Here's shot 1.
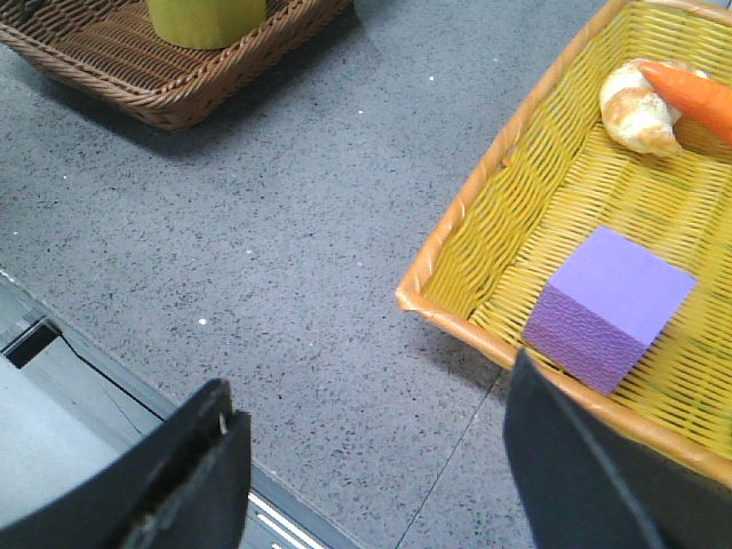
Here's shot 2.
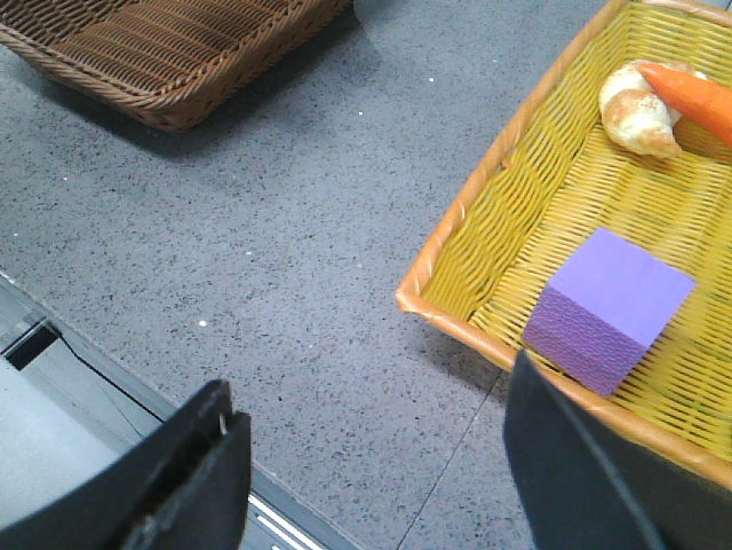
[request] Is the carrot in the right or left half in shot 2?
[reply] Right
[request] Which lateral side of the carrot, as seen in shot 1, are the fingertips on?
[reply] Left
